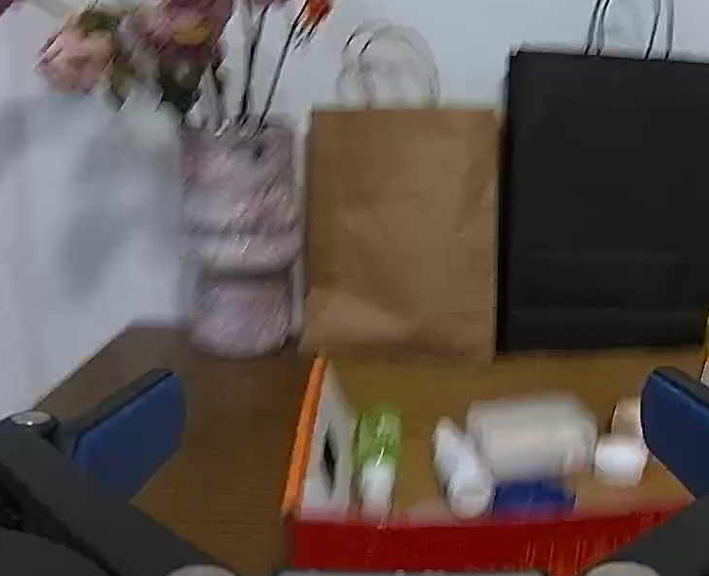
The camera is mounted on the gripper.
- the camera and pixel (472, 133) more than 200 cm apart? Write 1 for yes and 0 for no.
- 0
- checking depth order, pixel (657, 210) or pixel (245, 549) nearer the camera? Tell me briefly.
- Pixel (245, 549) is nearer.
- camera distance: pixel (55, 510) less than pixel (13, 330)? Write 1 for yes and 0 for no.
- 1
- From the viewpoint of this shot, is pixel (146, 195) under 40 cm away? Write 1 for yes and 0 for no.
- 0
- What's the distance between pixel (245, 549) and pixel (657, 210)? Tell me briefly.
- I get 51.3 cm.
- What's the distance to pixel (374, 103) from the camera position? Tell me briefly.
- About 79.4 cm from the camera.
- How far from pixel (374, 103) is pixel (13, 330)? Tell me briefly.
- Looks like 58.4 cm.
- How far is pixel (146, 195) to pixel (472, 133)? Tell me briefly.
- I'd say 40.2 cm.
